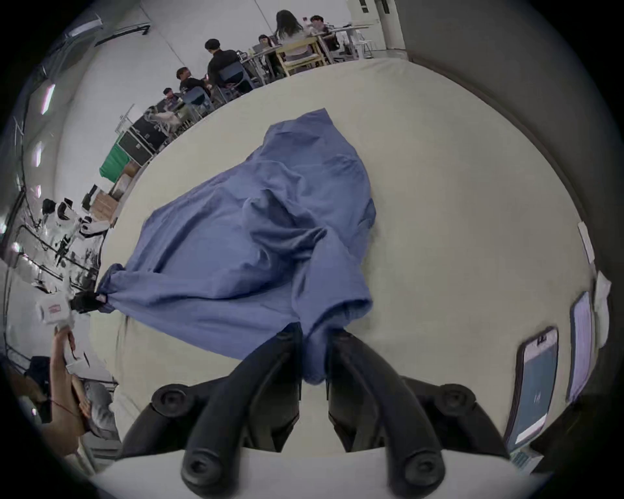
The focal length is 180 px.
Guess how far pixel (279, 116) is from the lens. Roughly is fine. around 45cm
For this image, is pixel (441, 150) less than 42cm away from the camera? yes
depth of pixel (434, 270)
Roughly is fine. around 18cm
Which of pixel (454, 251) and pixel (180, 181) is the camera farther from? pixel (180, 181)
